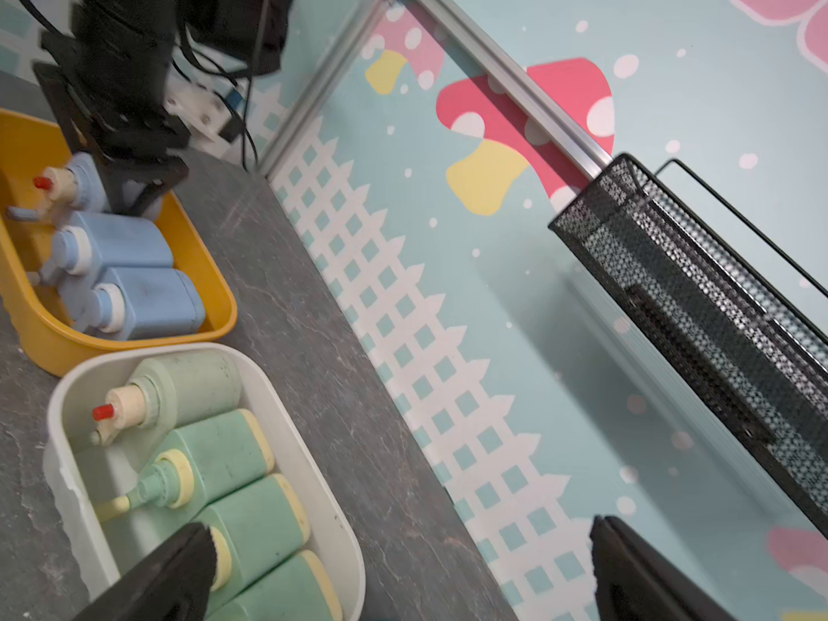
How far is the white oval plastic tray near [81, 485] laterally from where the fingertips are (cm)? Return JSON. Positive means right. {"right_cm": -18.1}
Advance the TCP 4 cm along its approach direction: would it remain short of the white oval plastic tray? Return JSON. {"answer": true}
